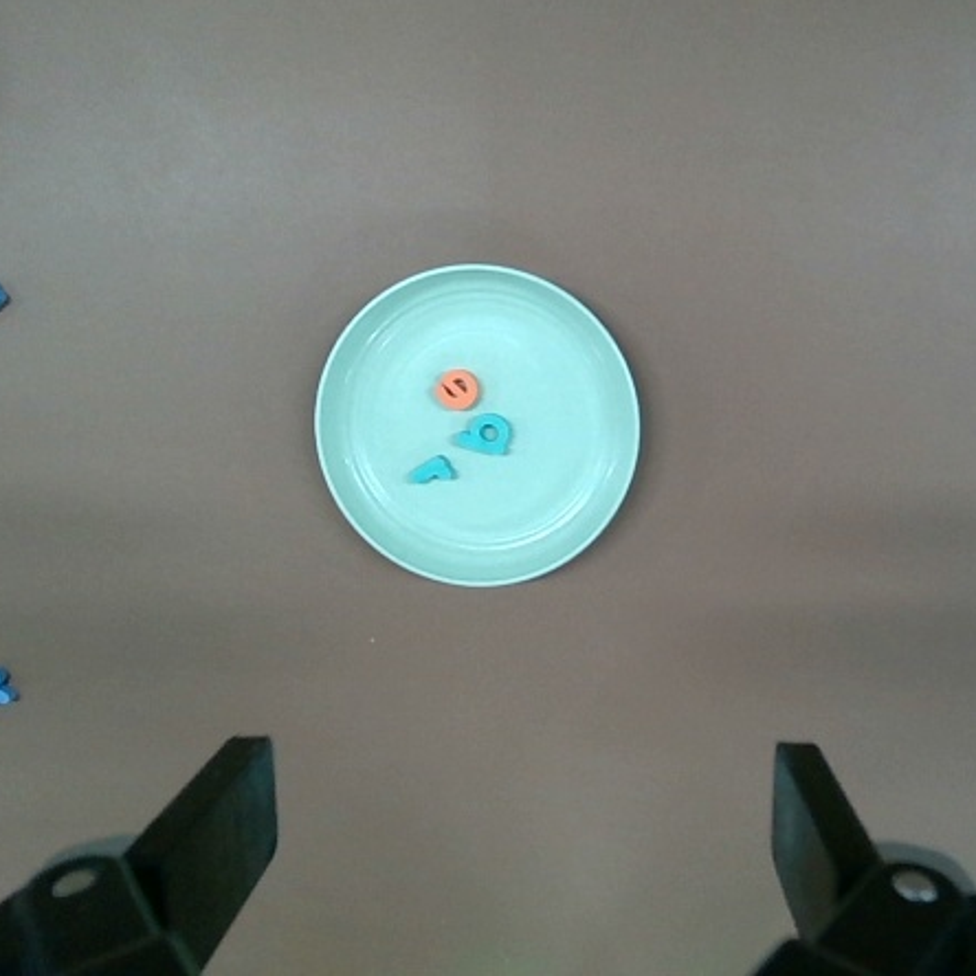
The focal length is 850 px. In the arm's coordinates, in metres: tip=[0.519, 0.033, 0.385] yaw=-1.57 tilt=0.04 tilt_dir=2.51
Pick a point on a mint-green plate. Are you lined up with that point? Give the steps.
Mint-green plate: at (522, 513)
Going straight down, the gripper lands at: (578, 458)
Offset right in the image ≈ -0.037 m
Offset up in the image ≈ -0.035 m
Image right, in the arm's axes = (cos(yaw), sin(yaw)) = (cos(-1.57), sin(-1.57)) = (0.001, -1.000)
Image up, in the arm's axes = (-sin(yaw), cos(yaw)) = (1.000, 0.001)
Move = offset right · image right + offset up · image up = -0.037 · (0.001, -1.000) + (-0.035) · (1.000, 0.001) = (-0.035, 0.037) m
Goal = tip + move = (0.519, 0.033) + (-0.035, 0.037) = (0.484, 0.070) m
Distance to move = √((-0.035)² + 0.037²) = 0.051 m
Lined up (within 0.02 m)? 0.051 ≥ 0.02, so no
